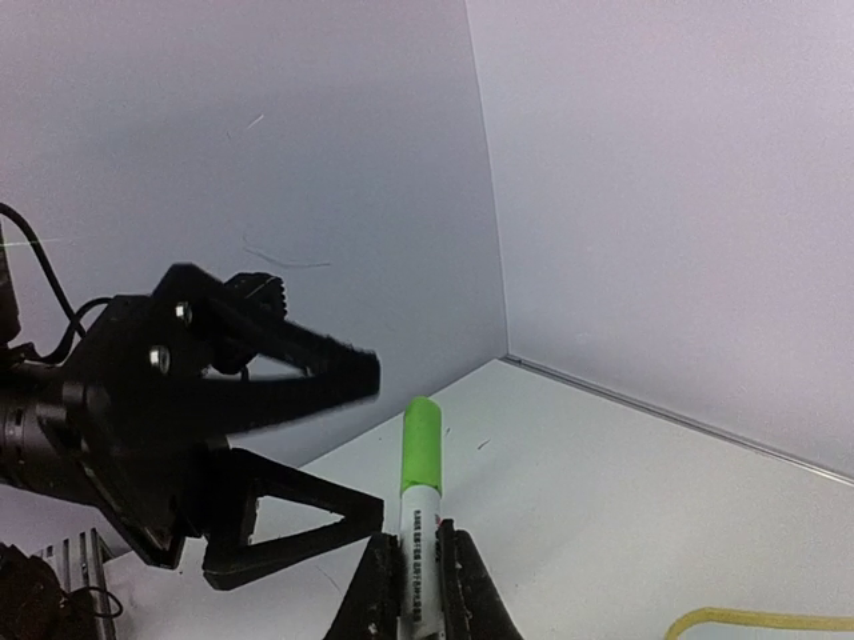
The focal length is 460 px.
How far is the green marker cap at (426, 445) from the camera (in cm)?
13.3
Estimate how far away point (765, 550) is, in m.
0.332
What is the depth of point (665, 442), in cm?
52.3
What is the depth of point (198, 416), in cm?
11.2
